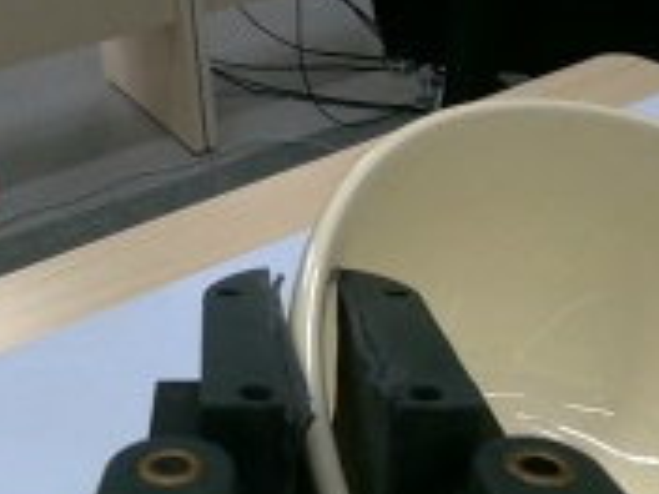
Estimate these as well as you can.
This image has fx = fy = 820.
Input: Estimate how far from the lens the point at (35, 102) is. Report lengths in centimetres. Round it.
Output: Approximately 220 centimetres.
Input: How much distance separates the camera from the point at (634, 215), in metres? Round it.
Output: Approximately 0.14 metres.
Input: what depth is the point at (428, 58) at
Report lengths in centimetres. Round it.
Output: Approximately 179 centimetres.
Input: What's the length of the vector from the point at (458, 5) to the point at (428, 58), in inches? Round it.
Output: Approximately 7 inches.
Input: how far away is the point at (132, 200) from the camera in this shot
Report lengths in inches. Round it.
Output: Approximately 70 inches.
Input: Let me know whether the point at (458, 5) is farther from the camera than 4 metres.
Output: No.
